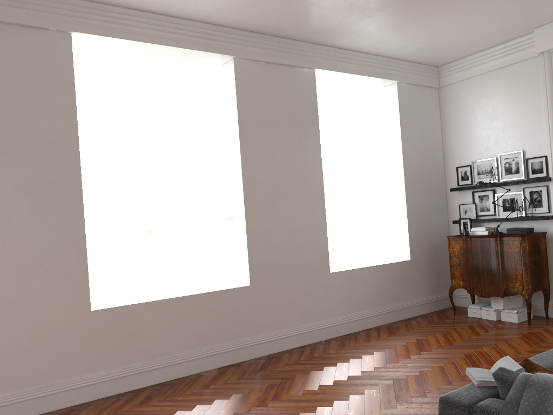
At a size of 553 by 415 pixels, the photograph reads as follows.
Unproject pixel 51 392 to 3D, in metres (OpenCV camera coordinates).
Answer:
(-2.12, 1.64, 4.51)

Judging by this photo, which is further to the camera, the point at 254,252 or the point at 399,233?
the point at 399,233

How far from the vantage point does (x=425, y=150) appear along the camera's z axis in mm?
7776

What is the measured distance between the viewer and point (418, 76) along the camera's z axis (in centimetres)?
768

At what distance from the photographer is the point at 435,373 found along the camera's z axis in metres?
4.76

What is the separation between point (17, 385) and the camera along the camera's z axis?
437 centimetres

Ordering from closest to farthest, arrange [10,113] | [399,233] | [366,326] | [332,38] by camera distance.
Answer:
[10,113] < [332,38] < [366,326] < [399,233]

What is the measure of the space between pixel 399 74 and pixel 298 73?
6.42ft

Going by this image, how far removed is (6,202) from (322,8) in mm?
3881

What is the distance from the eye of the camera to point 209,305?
549 cm

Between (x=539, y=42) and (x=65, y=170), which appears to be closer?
(x=65, y=170)

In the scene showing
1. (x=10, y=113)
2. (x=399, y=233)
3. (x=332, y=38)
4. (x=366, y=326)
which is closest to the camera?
(x=10, y=113)

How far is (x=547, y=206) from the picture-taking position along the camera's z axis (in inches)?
262

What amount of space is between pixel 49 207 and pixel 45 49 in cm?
153

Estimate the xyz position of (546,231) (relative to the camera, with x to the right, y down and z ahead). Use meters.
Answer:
(3.78, 0.19, 6.70)

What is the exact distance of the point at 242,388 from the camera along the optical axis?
476 cm

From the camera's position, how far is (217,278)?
18.7 m

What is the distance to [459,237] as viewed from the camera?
23.3ft

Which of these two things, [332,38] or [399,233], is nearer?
[332,38]

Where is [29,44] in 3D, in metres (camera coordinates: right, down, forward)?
(-2.36, -1.66, 4.57)

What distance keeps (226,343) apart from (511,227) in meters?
4.55

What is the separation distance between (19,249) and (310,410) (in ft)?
9.88

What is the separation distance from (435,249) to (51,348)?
5764 mm
